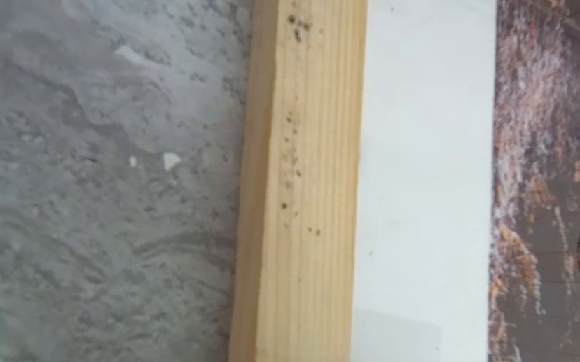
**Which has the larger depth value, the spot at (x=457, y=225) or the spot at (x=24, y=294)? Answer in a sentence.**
As for the spot at (x=457, y=225) and the spot at (x=24, y=294), the farther away is the spot at (x=457, y=225).

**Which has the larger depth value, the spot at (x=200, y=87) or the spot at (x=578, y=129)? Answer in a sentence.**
As for the spot at (x=200, y=87) and the spot at (x=578, y=129), the farther away is the spot at (x=578, y=129).

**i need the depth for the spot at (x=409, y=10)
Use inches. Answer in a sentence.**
In this image, the depth of the spot at (x=409, y=10) is roughly 5.0 in.

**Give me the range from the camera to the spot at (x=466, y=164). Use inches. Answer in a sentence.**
Along the camera's viewing axis, the spot at (x=466, y=164) is 5.0 in out.

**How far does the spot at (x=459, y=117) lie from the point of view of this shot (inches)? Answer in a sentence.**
The z-distance from the camera to the spot at (x=459, y=117) is 5.0 in.

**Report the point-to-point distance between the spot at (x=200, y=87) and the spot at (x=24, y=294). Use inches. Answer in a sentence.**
A string stretched from the spot at (x=200, y=87) to the spot at (x=24, y=294) would measure 2.1 in.

